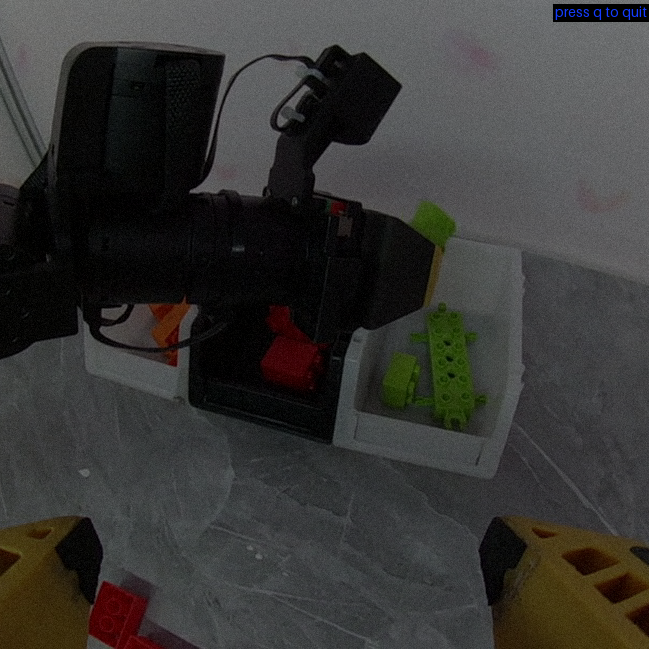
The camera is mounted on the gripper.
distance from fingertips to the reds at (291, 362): 26.7 cm
